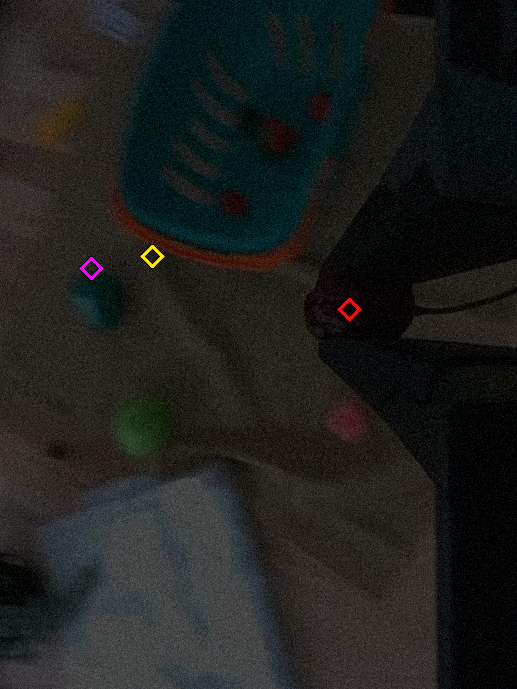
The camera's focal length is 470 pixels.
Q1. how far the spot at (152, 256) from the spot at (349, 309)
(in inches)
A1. About 15.0 inches apart.

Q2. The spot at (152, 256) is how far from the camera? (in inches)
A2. 17.6 inches, roughly.

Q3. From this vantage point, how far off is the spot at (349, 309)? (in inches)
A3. Approximately 3.7 inches.

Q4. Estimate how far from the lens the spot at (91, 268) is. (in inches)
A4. 18.6 inches, roughly.

